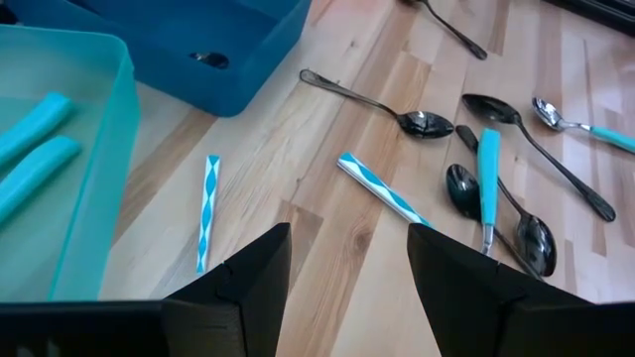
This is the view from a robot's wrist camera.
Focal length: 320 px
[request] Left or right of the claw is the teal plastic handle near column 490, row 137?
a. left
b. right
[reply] b.
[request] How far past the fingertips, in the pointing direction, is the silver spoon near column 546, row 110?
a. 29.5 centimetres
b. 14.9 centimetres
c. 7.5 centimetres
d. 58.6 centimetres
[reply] a.
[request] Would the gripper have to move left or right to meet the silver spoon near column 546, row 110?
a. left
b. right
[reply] b.
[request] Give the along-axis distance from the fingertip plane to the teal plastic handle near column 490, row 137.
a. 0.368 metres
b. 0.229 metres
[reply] b.
